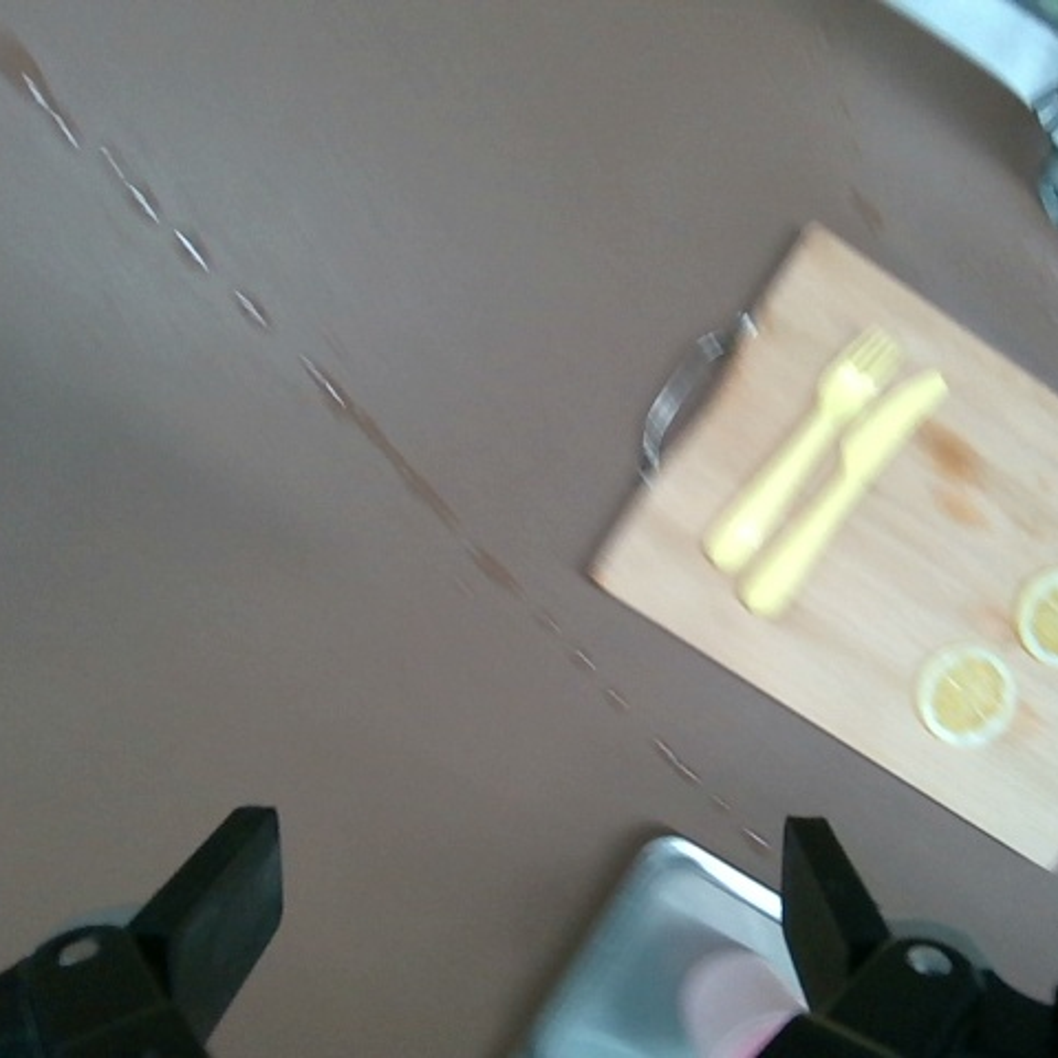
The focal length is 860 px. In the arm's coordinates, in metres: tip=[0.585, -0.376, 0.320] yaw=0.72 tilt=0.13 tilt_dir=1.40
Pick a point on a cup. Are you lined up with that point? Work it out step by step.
Cup: at (739, 1008)
Where the gripper would land: (511, 646)
Offset right in the image: about 0.105 m
Offset up in the image: about -0.170 m
Image right, in the arm's axes = (cos(yaw), sin(yaw)) = (cos(0.72), sin(0.72)) = (0.752, 0.659)
Image up, in the arm's axes = (-sin(yaw), cos(yaw)) = (-0.659, 0.752)
Move = offset right * image right + offset up * image up = 0.105 * (0.752, 0.659) + (-0.170) * (-0.659, 0.752) = (0.191, -0.059) m
Goal = tip + move = (0.585, -0.376) + (0.191, -0.059) = (0.776, -0.435) m
Distance to move = sqrt(0.191^2 + (-0.059)^2) = 0.200 m
Lined up (within 0.02 m)? 0.200 >= 0.02, so no
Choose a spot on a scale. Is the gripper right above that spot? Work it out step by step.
Scale: at (646, 948)
Where the gripper would land: (511, 646)
Offset right in the image: about 0.070 m
Offset up in the image: about -0.167 m
Image right, in the arm's axes = (cos(yaw), sin(yaw)) = (cos(0.72), sin(0.72)) = (0.752, 0.659)
Image up, in the arm's axes = (-sin(yaw), cos(yaw)) = (-0.659, 0.752)
Move = offset right * image right + offset up * image up = 0.070 * (0.752, 0.659) + (-0.167) * (-0.659, 0.752) = (0.163, -0.079) m
Goal = tip + move = (0.585, -0.376) + (0.163, -0.079) = (0.748, -0.455) m
Distance to move = sqrt(0.163^2 + (-0.079)^2) = 0.181 m
Lined up (within 0.02 m)? 0.181 >= 0.02, so no
